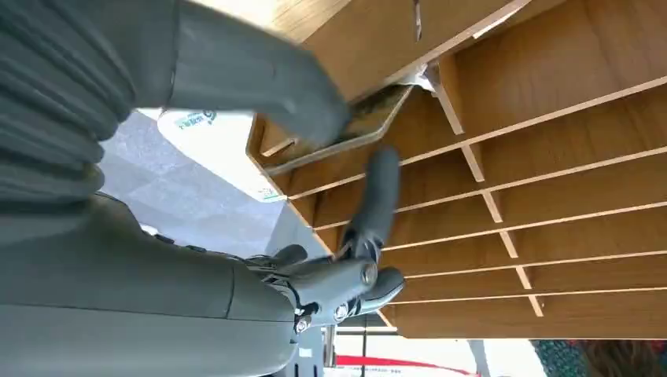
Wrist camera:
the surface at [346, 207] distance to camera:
7.6in
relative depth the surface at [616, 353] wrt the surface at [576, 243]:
15.7in
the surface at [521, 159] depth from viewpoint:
5.7in
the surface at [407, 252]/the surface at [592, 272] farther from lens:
the surface at [407, 252]
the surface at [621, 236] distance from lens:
6.0in
